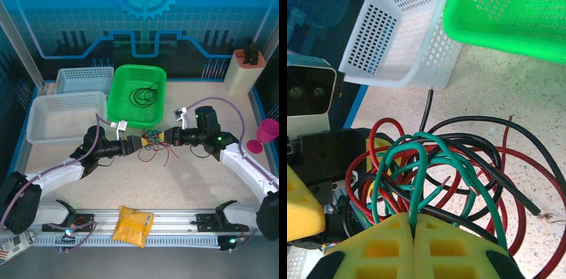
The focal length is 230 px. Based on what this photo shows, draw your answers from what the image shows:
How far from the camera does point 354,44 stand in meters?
0.582

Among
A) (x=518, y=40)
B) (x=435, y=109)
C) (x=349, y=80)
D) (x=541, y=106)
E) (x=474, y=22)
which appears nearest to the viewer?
(x=518, y=40)

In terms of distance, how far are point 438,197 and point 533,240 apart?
5.84 inches

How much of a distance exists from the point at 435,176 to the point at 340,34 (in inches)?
20.96

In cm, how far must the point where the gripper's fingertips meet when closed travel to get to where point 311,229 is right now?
6.4

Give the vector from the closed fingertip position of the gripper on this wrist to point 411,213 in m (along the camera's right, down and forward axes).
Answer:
(-0.001, -0.008, -0.009)

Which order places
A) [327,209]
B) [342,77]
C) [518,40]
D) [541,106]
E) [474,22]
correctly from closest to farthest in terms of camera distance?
[342,77] → [518,40] → [541,106] → [474,22] → [327,209]

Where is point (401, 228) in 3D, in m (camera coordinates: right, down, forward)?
(-0.008, 0.030, 0.077)

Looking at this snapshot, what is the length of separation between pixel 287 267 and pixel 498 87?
2.883 feet

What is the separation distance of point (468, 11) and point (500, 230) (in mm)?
322

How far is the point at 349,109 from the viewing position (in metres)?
0.747

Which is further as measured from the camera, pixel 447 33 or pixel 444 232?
pixel 447 33

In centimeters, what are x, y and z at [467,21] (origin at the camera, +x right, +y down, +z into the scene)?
(5.8, -16.6, 32.6)

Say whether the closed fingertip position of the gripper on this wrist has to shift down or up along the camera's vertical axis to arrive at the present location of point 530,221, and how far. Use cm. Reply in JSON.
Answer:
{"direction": "down", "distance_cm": 5.7}

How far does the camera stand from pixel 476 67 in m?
0.387

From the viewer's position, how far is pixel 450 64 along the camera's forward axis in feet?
1.323

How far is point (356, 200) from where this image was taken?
0.139 meters

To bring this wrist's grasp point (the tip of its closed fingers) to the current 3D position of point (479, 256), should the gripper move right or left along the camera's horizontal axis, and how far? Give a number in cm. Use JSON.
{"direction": "right", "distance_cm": 1.9}

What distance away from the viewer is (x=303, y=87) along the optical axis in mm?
162

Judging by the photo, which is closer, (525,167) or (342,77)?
(342,77)

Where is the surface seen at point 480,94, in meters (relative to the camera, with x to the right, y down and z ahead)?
(0.084, -0.071, 0.365)

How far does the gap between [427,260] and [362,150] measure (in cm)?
16.8

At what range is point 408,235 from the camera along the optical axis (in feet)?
0.234

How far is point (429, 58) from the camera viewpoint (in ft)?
1.144

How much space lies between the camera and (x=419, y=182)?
0.092 metres

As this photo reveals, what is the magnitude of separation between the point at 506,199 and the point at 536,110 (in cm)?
11.7

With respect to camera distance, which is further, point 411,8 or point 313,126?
point 411,8
